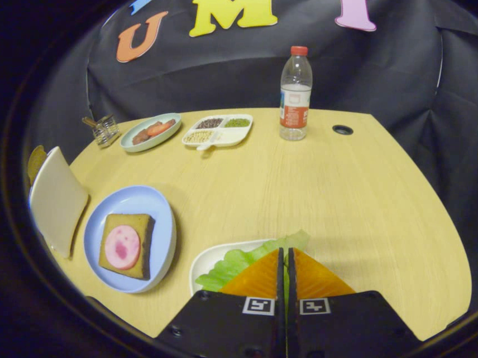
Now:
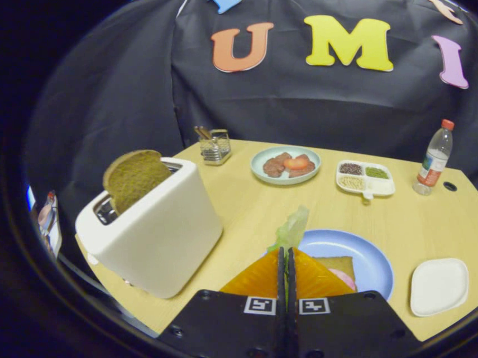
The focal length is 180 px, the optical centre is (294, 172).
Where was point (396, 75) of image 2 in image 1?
[282, 27]
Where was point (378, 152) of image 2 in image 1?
[262, 105]
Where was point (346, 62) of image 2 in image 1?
[226, 26]
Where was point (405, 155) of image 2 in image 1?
hidden
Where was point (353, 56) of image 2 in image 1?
[234, 18]
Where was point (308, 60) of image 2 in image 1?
[191, 33]
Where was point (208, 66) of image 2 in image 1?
[112, 61]
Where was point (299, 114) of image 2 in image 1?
[182, 83]
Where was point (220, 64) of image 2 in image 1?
[121, 57]
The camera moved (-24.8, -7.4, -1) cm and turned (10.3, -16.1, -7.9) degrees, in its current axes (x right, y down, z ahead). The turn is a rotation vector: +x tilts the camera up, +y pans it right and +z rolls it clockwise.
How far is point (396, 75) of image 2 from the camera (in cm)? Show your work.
Same point in image 1: (282, 27)
Lens distortion: too large to triangulate
Depth by eye ≈ 52.8 cm
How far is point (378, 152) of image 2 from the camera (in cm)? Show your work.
Same point in image 1: (262, 105)
Lens distortion: too large to triangulate
Depth by eye ≈ 72.3 cm
